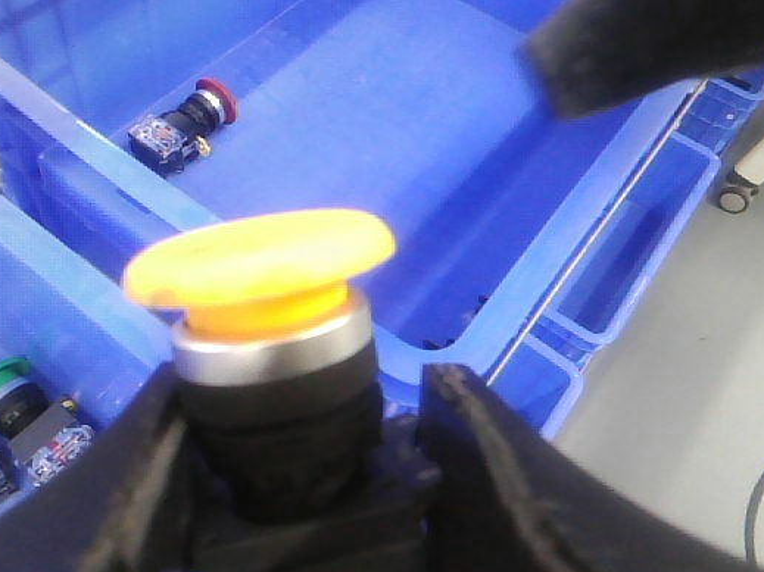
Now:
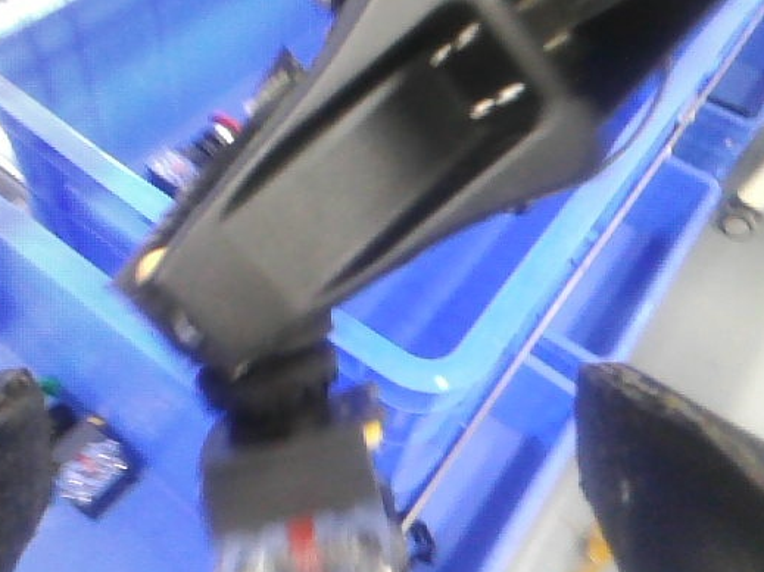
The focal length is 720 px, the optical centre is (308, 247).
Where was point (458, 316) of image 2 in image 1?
[455, 296]
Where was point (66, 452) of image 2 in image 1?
[38, 438]
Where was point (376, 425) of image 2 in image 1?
moved
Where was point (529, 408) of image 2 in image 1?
[520, 383]
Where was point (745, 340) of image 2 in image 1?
[738, 315]
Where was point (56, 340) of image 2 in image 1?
[27, 320]
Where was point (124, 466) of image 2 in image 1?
hidden
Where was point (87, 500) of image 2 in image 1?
hidden
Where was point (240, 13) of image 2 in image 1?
out of view
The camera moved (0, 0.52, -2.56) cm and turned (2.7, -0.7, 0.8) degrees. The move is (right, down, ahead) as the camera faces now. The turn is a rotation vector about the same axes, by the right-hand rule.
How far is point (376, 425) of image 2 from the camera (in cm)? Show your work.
Match in image 1: it moved, so can't triangulate
Depth by eye ≈ 16.5 cm
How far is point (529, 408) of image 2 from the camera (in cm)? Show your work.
Match in image 1: (520, 383)
Lens distortion: small
Corrected for the turn = (520, 383) rotated by (-2.7, 0.7, -0.8) degrees = (534, 416)
Disparity in y = 416 - 408 = 8 px, too small to triangulate
Depth by eye ≈ 97.6 cm
